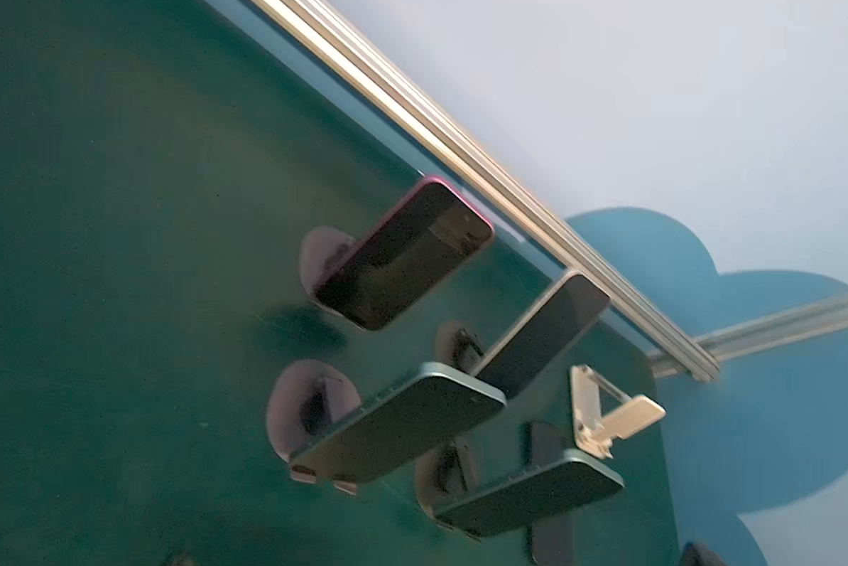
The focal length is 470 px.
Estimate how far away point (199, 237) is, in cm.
36.1
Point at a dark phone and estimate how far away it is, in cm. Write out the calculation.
Position in the image: (430, 235)
Edge pixels: (371, 229), (429, 289)
Apparent span = √((429 - 371)² + (289 - 229)²) = 83 px
Real span ≈ 6.6 cm
Depth = focal length · real span / apparent span = 470 · 6.6 / 83 = 37.4 cm
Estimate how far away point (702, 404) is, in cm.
81.2
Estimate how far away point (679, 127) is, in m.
0.52
